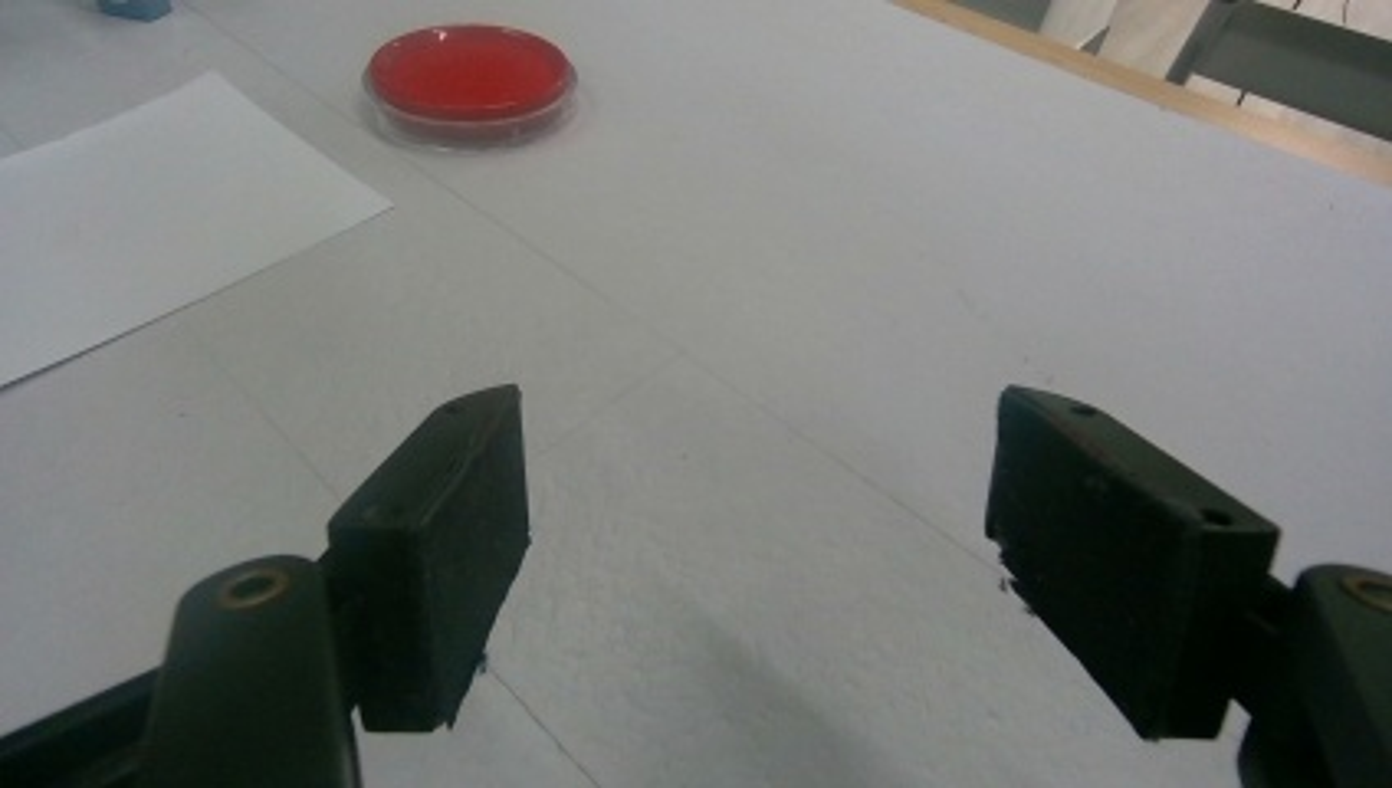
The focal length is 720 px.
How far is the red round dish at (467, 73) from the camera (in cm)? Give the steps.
Actual size: about 7.5 cm
Opposite edges: (369, 75), (572, 75)
Size in the image = 572 - 369 = 203 px
Distance from the camera = focal length * actual size / size in the image = 720 * 7.5 / 203 = 26.6 cm
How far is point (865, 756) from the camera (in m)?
0.133
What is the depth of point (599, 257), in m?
0.226
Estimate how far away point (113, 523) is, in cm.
15.0
